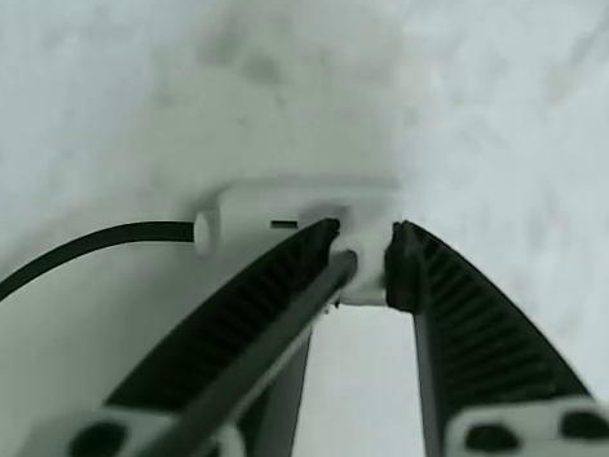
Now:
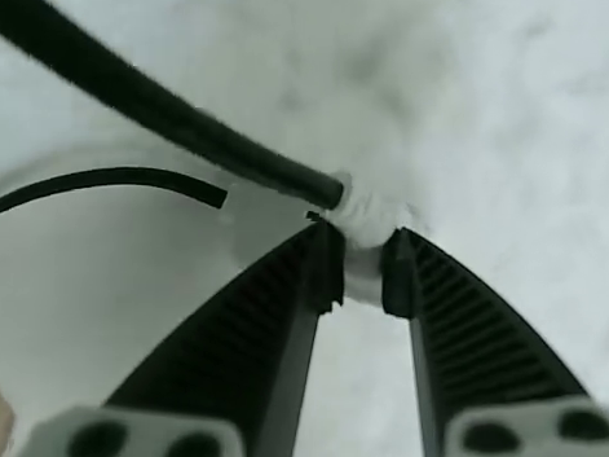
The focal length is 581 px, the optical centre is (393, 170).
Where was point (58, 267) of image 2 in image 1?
out of view
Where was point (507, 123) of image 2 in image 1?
out of view
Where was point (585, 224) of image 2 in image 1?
[483, 44]
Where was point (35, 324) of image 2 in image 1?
out of view
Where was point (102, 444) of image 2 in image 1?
on the gripper
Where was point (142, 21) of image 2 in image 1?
out of view
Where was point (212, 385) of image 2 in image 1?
on the gripper
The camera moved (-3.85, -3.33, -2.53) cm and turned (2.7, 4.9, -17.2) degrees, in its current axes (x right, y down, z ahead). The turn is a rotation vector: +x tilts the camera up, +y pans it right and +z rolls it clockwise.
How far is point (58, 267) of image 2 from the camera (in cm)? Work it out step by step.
In image 1: out of view, so can't triangulate
Depth ≈ 16.3 cm
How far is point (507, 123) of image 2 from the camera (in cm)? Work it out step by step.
In image 1: out of view, so can't triangulate
Depth ≈ 16.7 cm
